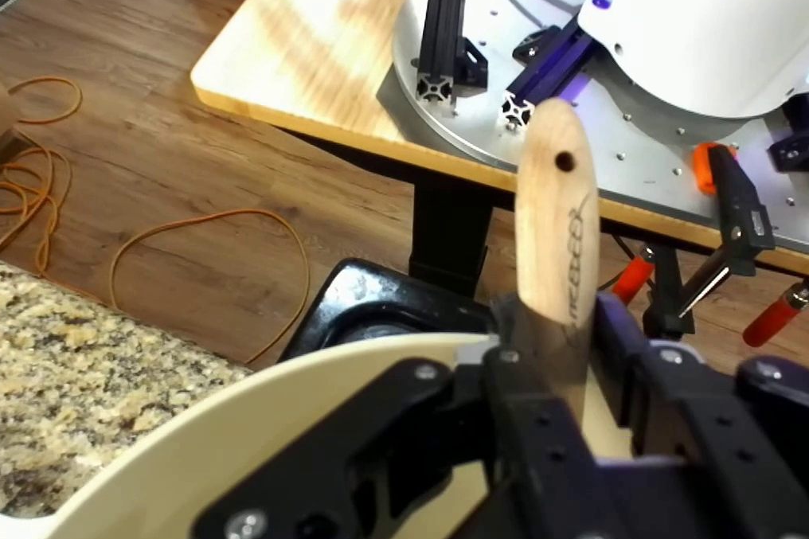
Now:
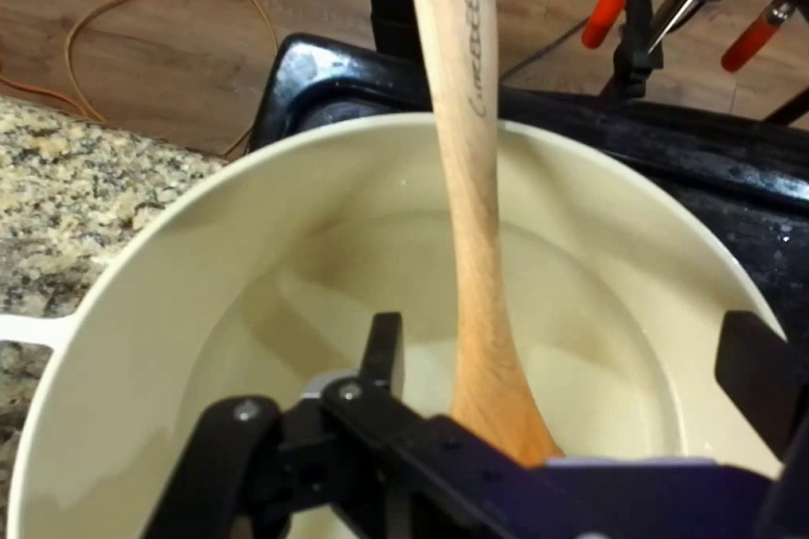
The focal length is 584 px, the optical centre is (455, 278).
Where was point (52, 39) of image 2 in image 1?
[106, 248]
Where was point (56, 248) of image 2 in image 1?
[41, 442]
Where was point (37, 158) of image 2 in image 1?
[60, 344]
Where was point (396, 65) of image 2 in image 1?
[444, 297]
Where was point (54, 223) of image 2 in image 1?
[51, 413]
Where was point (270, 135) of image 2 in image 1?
[308, 347]
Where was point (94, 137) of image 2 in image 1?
[125, 331]
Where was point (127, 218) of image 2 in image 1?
[130, 418]
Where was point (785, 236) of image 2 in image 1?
out of view
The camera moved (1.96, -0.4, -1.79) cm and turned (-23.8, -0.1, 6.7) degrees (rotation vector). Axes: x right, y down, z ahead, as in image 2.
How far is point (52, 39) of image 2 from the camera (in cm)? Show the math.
Match in image 1: (106, 248)
Lens distortion: small
Corrected for the turn = (106, 248) rotated by (23.8, 0.1, -6.7) degrees = (56, 33)
Shift in y = 33 − 39 = -6 px, too small to triangulate
Estimated depth ≈ 123.6 cm
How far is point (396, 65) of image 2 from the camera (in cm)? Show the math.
Match in image 1: (444, 297)
Lens distortion: small
Corrected for the turn = (444, 297) rotated by (23.8, 0.1, -6.7) degrees = (432, 45)
Shift in x = 432 − 396 = 36 px
Pixels from centre = 432 − 455 = -23 px
Depth = (focal length × move right − pixels from centre × move ahead) ÷ shift = (584 × 1.96 − (-23) × (-1.79)) ÷ 36 = (1144.64 − 41.17) ÷ 36 = 1103.47 ÷ 36 = 30.7 cm
